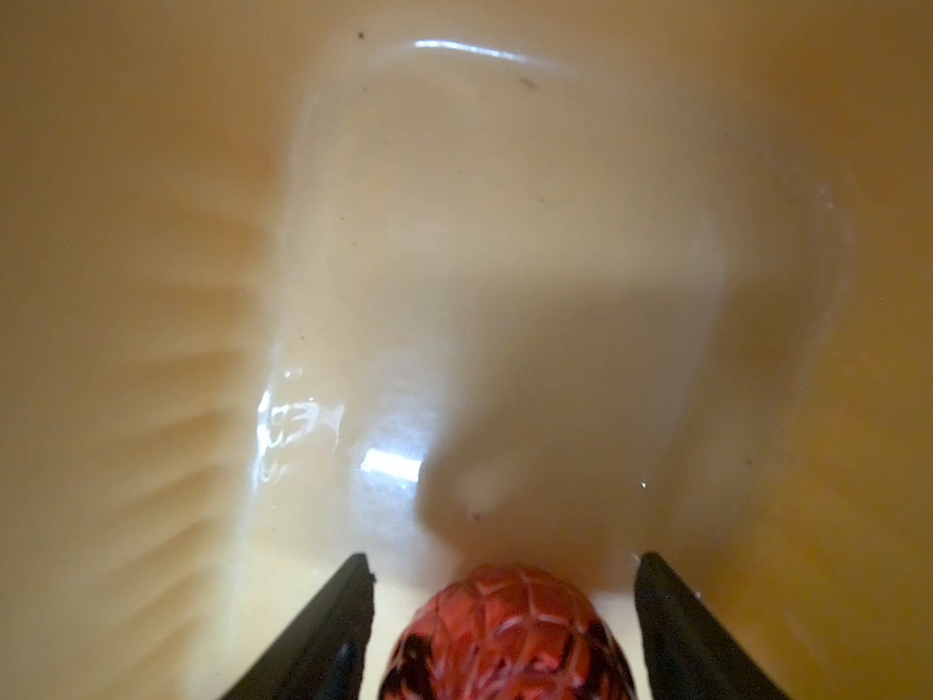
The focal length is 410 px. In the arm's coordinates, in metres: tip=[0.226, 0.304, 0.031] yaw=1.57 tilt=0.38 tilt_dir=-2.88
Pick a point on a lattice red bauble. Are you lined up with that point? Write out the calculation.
Lattice red bauble: pixel (503, 640)
Where the gripper would land: (505, 579)
Error right in the picture ≈ 0.000 m
Error up in the picture ≈ -0.005 m
Picture right, in the arm's axes = (cos(yaw), sin(yaw)) = (cos(1.57), sin(1.57)) = (0.001, 1.000)
Picture up, in the arm's axes = (-sin(yaw), cos(yaw)) = (-1.000, 0.001)
Move = error right × picture right + error up × picture up = 0.000 × (0.001, 1.000) + (-0.005) × (-1.000, 0.001) = (0.005, 0.000) m
Goal = tip + move = (0.226, 0.304) + (0.005, 0.000) = (0.231, 0.304) m
Length of the move = √(0.005² + 0.000²) = 0.005 m
Lined up (within 0.02 m)? 0.005 < 0.02, so yes
